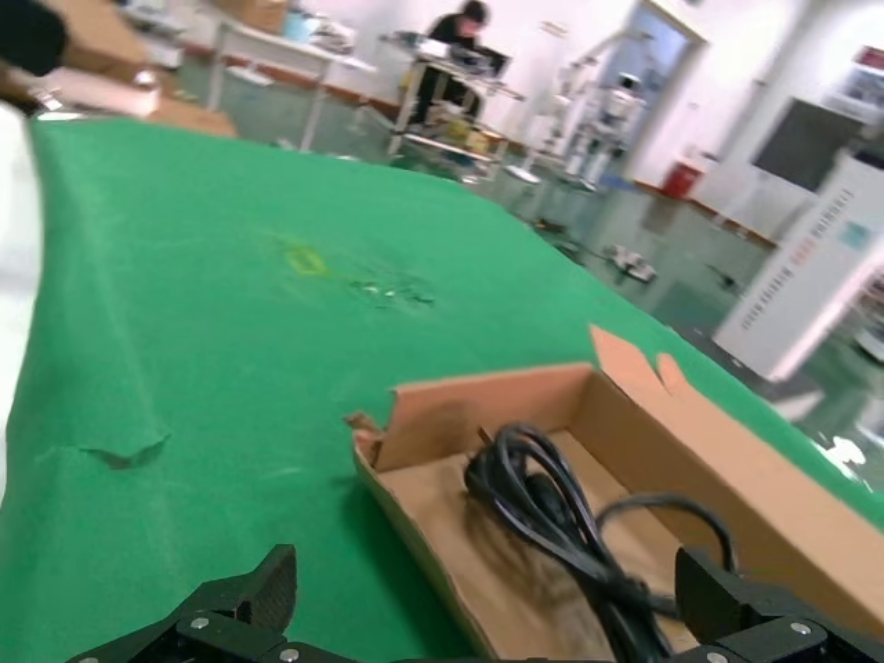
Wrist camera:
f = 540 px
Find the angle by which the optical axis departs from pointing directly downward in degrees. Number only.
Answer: 63
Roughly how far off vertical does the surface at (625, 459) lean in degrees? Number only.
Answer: 5
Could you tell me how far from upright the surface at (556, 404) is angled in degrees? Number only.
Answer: 11
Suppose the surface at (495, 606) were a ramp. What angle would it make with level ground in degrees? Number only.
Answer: 2
